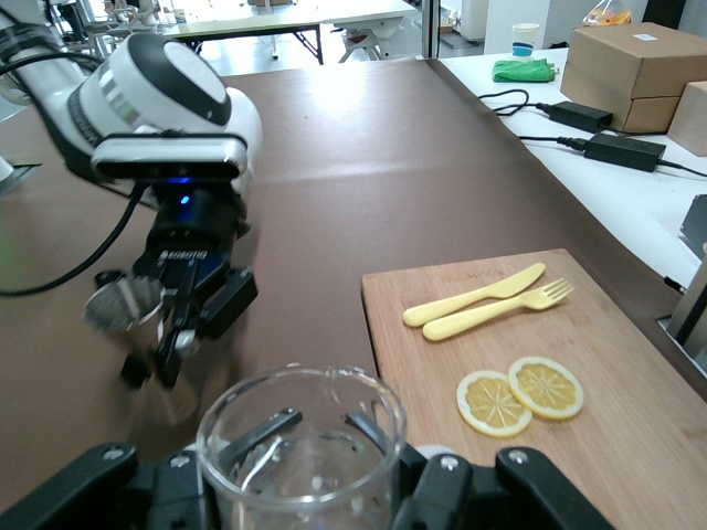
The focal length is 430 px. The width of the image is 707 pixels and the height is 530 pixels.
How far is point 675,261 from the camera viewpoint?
487 millimetres

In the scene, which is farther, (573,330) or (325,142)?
(325,142)

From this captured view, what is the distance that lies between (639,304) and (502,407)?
0.690ft

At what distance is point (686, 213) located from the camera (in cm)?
56.5

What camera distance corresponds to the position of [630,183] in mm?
638

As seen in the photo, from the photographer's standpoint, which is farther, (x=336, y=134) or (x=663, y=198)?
(x=336, y=134)

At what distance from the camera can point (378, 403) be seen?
0.146 meters

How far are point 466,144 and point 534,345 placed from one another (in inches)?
19.51

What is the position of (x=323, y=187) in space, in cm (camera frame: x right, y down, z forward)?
(-5.3, -12.7, 68.4)

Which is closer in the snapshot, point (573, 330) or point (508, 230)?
point (573, 330)

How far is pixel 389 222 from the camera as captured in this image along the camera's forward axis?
0.588 meters

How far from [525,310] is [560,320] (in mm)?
32

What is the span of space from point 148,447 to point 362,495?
1.032 ft

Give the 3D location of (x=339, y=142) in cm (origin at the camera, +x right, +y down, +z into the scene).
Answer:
(-3.2, -23.8, 82.1)

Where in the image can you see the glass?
(301,452)

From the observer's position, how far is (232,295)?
0.301 metres

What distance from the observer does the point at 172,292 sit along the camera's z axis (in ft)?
0.926

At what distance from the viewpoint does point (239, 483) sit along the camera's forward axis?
106 millimetres
